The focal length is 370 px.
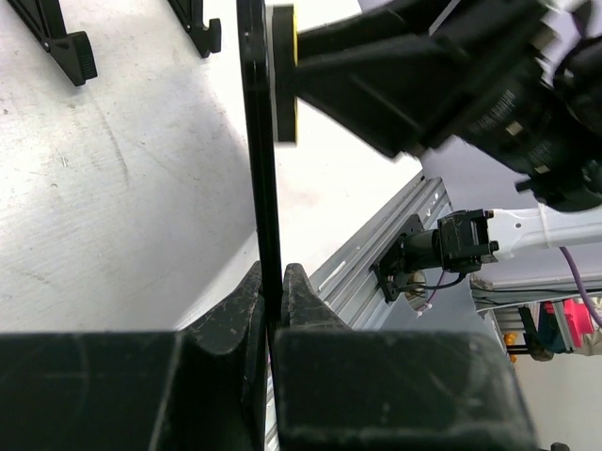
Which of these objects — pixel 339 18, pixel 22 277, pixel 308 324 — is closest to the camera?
pixel 308 324

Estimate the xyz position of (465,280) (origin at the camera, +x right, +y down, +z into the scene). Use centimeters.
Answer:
(38.6, 11.6, 82.8)

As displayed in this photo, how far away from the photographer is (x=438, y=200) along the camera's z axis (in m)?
0.807

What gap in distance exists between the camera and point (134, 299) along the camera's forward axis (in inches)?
11.17

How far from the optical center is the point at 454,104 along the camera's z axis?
0.186 meters

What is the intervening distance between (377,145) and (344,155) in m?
0.356

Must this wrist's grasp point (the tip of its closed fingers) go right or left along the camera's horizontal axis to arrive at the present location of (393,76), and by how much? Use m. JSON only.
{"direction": "right", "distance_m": 0.054}

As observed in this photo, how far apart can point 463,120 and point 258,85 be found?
0.488 feet

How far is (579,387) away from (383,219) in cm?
249.4

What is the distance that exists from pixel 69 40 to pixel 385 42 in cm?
21.5

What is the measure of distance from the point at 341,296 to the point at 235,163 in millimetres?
220

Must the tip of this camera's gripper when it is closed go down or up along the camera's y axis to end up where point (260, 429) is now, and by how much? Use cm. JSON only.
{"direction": "down", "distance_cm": 3.5}

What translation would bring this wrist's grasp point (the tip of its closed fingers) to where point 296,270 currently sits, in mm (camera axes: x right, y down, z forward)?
(6, -2, -12)

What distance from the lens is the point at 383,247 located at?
0.588 meters

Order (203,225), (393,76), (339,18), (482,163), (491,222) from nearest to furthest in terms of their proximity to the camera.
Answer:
1. (393,76)
2. (203,225)
3. (491,222)
4. (339,18)
5. (482,163)

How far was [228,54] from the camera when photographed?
41.6cm

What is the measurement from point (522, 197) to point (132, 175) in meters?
0.762

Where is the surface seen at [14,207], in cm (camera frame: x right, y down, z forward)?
(-18.2, -1.4, 23.8)

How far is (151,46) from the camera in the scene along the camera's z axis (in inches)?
13.48

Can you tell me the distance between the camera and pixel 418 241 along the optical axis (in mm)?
585

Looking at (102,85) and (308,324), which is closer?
(308,324)

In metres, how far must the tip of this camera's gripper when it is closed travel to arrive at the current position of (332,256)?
0.339

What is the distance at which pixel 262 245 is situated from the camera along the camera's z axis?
0.100m

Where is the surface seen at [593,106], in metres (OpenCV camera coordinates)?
(0.170, -0.070, 0.207)

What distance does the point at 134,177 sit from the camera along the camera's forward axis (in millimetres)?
304

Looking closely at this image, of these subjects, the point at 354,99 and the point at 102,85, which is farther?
the point at 102,85

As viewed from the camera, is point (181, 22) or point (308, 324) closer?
point (308, 324)
